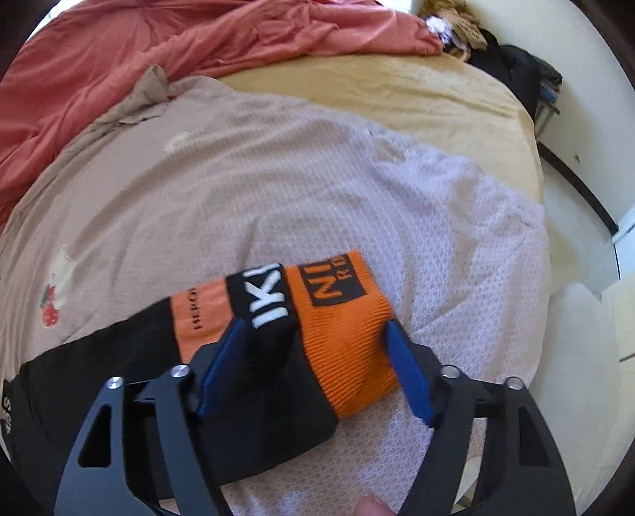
Query: Give an estimate of the distance between the white waffle sheet located at (436, 222) and the spot at pixel (310, 256). Report lengths in millimetres. Roughly is fine.
Result: 88
Query: Please report the distance between the lens and the orange ribbed cuff. Report lengths in millimetres. Roughly is fine.
Result: 106
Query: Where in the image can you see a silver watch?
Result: No silver watch in this image.
